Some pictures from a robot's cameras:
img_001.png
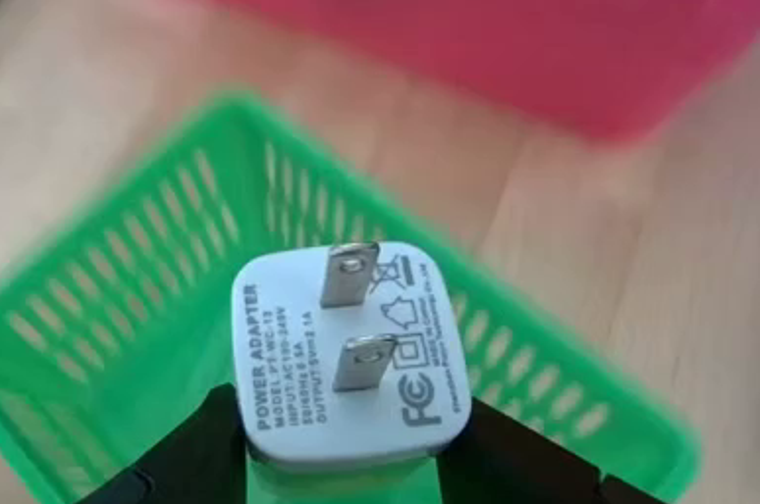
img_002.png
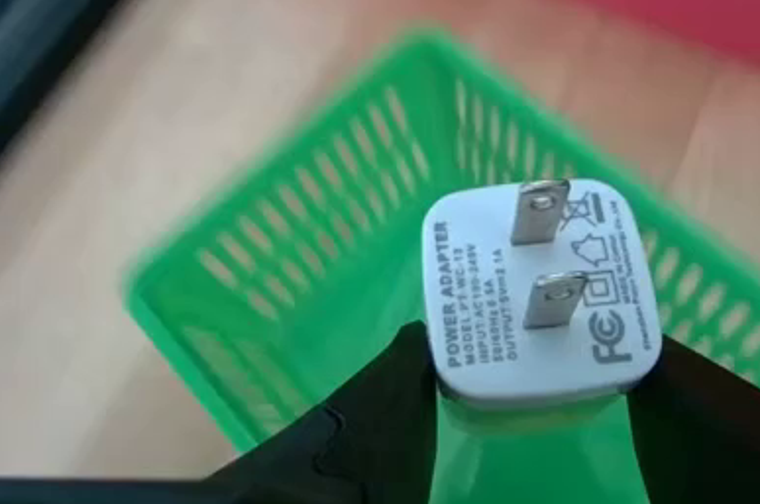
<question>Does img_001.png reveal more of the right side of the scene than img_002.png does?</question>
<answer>yes</answer>
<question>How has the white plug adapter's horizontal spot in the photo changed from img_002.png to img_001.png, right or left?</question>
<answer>left</answer>
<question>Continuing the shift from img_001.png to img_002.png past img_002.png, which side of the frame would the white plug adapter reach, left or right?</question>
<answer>right</answer>
